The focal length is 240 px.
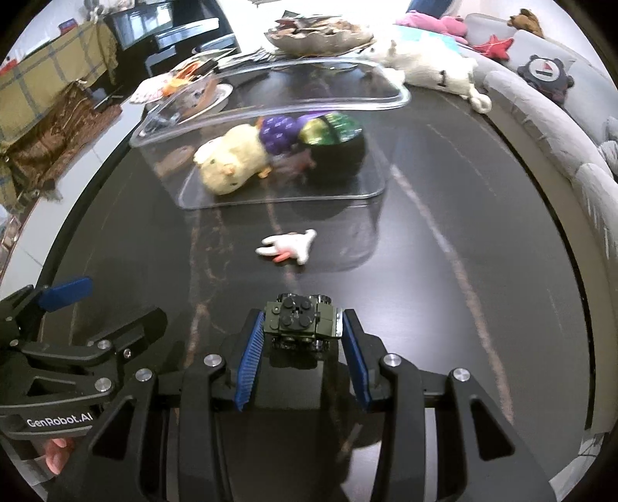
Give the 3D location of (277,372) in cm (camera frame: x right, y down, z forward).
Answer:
(-1.6, 7.8, 13.9)

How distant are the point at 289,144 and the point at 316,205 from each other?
62 mm

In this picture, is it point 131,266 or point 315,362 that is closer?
point 315,362

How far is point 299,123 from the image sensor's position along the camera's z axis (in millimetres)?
189

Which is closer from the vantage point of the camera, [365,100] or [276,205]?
[365,100]

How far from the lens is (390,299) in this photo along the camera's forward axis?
15.6cm

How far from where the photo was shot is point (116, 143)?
3.185 feet

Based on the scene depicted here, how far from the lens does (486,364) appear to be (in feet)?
0.387

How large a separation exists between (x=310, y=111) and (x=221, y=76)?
178 millimetres

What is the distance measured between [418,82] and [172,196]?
1.630 ft

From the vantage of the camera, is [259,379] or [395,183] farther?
[395,183]

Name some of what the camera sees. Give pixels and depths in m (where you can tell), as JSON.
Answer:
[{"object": "small green toy car", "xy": [299, 323], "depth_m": 0.099}, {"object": "dark round toy", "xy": [336, 149], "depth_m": 0.176}, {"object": "white rabbit toy", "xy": [288, 247], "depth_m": 0.172}, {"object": "yellow chick plush", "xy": [232, 162], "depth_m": 0.196}, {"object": "clear plastic bin", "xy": [270, 112]}]

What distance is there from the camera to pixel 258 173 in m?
0.237

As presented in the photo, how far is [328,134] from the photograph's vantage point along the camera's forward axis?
0.570ft

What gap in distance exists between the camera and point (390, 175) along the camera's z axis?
22.1cm

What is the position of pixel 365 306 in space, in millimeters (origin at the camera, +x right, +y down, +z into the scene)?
(44, 38, 156)

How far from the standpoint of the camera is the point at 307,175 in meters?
0.215

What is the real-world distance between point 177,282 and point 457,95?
0.604m
